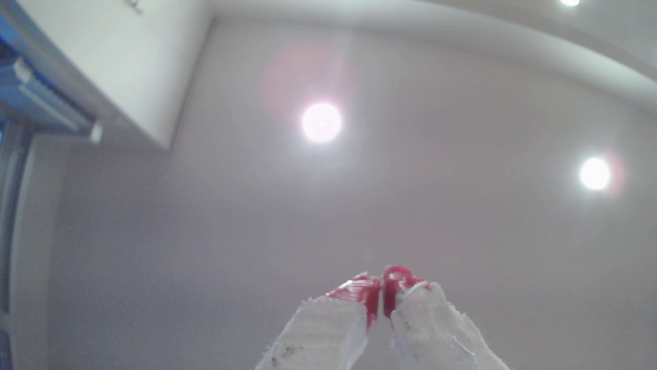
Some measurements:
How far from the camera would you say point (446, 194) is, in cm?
Approximately 86.5 centimeters.
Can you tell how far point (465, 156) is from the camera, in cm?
Approximately 87.7 centimeters.
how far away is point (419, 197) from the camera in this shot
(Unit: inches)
Approximately 34.0 inches.
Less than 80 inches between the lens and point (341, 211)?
Yes.
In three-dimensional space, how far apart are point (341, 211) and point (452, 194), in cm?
Approximately 23.4 centimeters.
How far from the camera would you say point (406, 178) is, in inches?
Approximately 34.2 inches.
